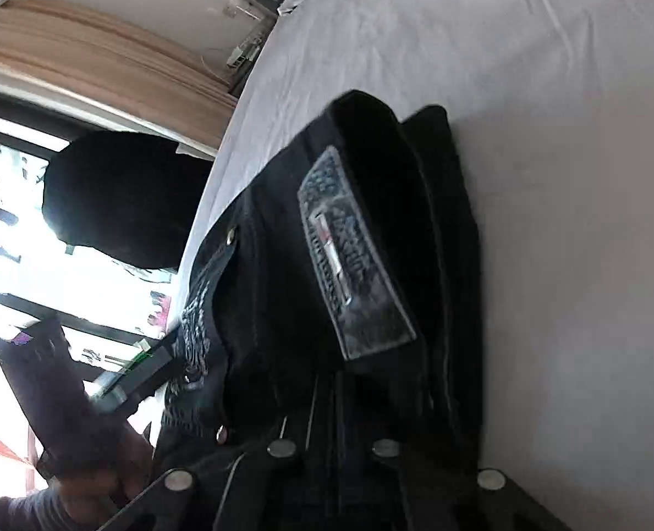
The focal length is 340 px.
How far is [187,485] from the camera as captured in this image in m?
0.060

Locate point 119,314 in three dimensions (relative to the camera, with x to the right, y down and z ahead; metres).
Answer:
(-1.849, 0.396, 2.618)

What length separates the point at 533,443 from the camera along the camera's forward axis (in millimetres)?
85

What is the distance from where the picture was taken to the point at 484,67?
0.164 metres

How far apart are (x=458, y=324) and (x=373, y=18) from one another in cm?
39.2

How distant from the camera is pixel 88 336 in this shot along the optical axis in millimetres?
1240

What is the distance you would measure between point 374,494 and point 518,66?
0.205 m

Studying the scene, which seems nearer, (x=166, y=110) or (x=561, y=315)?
(x=561, y=315)

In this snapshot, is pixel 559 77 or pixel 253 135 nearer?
pixel 559 77

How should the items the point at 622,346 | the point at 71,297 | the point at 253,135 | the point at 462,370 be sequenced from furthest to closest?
the point at 71,297 > the point at 253,135 > the point at 462,370 > the point at 622,346

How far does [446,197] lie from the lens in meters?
0.144

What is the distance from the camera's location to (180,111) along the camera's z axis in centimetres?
163.3

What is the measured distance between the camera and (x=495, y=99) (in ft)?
0.490

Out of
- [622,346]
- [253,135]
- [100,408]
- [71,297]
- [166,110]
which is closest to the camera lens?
[622,346]

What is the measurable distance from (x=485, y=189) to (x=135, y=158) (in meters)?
1.396

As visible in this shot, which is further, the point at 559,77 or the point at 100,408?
the point at 100,408

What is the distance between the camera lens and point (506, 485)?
58 mm

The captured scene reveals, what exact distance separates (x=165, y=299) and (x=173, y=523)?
305.4 centimetres

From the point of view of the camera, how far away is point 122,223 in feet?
3.603

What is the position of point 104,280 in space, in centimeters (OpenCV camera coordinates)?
(-198.9, 9.4, 258.2)

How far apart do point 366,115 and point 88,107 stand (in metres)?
1.987

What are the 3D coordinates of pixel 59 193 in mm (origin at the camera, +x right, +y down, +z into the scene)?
(-1021, -301, 988)

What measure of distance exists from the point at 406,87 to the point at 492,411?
8.47 inches
